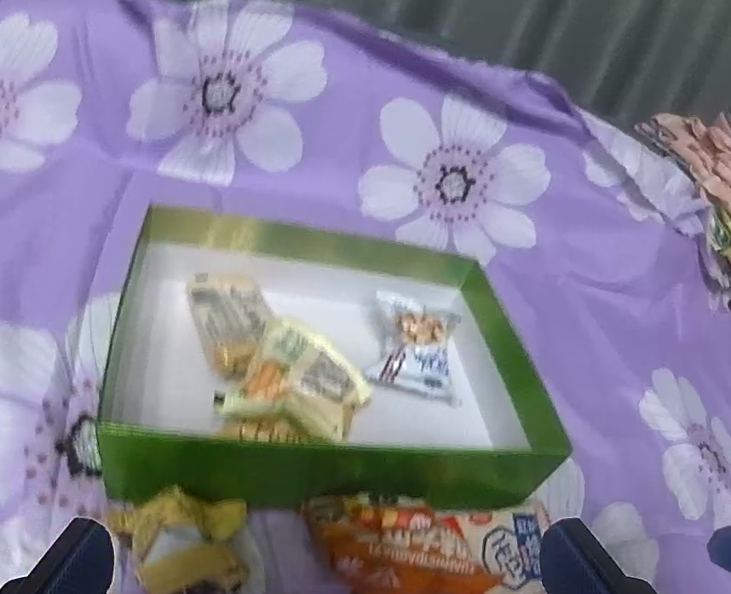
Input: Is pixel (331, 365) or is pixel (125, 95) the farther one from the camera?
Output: pixel (125, 95)
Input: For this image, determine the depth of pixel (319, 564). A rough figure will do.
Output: 26 cm
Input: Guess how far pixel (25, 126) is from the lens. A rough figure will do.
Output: 49 cm
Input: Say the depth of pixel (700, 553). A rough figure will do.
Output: 36 cm
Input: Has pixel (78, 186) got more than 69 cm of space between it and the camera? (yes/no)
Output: no
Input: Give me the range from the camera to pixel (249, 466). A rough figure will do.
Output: 24 cm
